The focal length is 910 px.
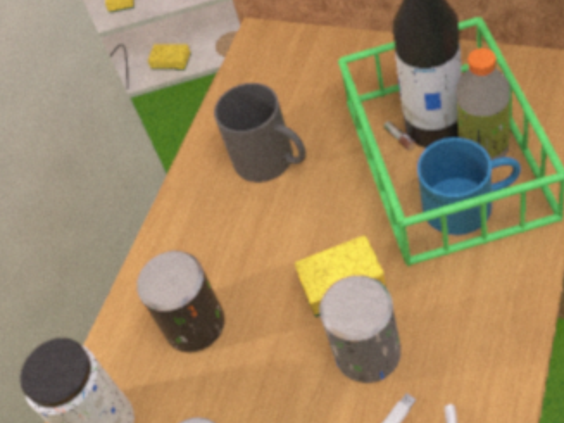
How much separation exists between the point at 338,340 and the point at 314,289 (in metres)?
0.117

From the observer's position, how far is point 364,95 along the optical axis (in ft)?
3.979

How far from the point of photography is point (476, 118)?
105.3 centimetres

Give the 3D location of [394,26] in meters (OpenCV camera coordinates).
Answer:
(0.128, -0.211, 1.024)

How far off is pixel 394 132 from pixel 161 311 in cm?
39.3

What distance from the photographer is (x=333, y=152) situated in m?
1.182

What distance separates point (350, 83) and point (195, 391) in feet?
1.351

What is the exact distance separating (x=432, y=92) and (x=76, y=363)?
0.503 meters

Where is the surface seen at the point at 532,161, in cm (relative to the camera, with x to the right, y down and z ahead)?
(30.5, -6.1, 110.2)

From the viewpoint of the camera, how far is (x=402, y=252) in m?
1.066

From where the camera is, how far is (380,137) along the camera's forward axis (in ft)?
3.878

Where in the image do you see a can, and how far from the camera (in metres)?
(361, 328), 0.910 metres

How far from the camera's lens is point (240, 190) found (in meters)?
1.176

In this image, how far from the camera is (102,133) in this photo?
5.319ft

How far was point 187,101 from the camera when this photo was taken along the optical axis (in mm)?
2329
